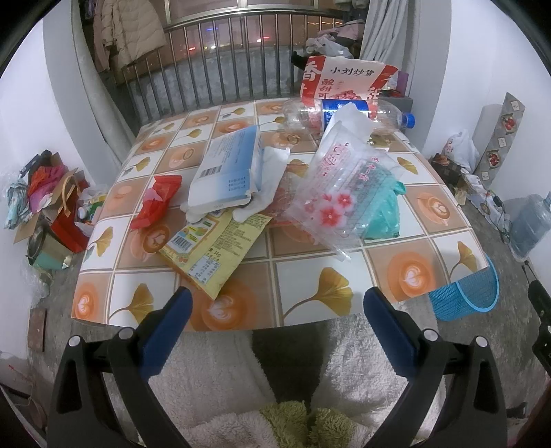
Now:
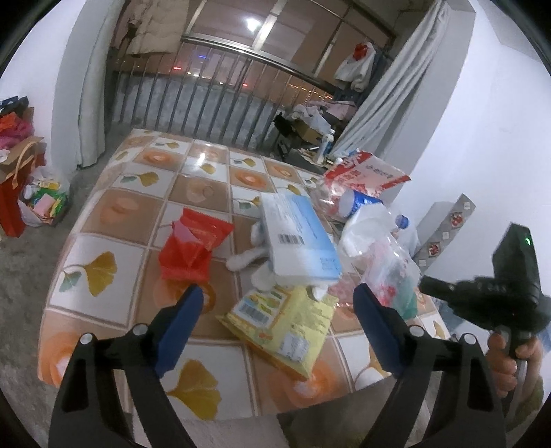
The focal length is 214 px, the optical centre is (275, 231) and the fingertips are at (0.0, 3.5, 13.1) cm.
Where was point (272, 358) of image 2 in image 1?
[191, 279]
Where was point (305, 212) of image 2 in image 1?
[244, 141]
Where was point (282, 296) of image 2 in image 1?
[212, 224]
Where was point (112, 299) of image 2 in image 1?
[108, 255]
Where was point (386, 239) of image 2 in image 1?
[344, 139]
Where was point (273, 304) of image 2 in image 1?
[201, 232]
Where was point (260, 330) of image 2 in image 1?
[180, 255]
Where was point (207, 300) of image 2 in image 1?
[162, 239]
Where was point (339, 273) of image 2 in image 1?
[246, 190]
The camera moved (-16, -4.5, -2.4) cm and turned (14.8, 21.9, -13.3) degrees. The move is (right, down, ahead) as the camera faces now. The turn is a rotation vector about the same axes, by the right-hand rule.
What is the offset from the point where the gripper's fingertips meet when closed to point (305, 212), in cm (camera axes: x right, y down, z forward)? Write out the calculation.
Same point in image 1: (244, 141)
Lens distortion: small
With the camera's turn undone = (244, 141) rotated by (-14.8, -21.9, 13.3) degrees = (175, 180)
Shift in x = 175 - 305 = -130 px
Pixels from centre = 175 - 275 = -100 px
Depth = (focal length × move right - pixels from centre × move ahead) / shift = (214 × (-16) - (-100) × (-2.4)) / (-130) = (-3424 - 240) / (-130) = -3664 / (-130) = 28.2 cm
Right of the camera = (x - centre x) × depth / focal length = (305 - 275) × 28.2 / 214 = 4.0 cm
Down from the camera = (y - centre y) × depth / focal length = (212 - 231) × 28.2 / 214 = -2.5 cm
Offset = (right, down, depth) - fingertips = (4.0, -2.5, 28.2) - (0.0, 3.5, 13.1) = (4.0, -6.0, 15.1) cm
Would closing now pinch that exact spot? no
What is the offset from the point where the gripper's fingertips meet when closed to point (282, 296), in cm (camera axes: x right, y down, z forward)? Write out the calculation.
Same point in image 1: (212, 224)
Lens distortion: small
With the camera's turn undone = (212, 224) rotated by (-14.8, -21.9, 13.3) degrees = (101, 256)
Shift in x = 101 - 282 = -181 px
Pixels from centre = 101 - 275 = -174 px
Depth = (focal length × move right - pixels from centre × move ahead) / shift = (214 × (-16) - (-174) × (-2.4)) / (-181) = (-3424 - 417.6) / (-181) = -3841.6 / (-181) = 21.2 cm
Right of the camera ≈ 0.7 cm
Down from the camera ≈ 6.6 cm
Offset = (right, down, depth) - fingertips = (0.7, 6.6, 21.2) - (0.0, 3.5, 13.1) = (0.7, 3.1, 8.1) cm
Would closing now pinch that exact spot? no
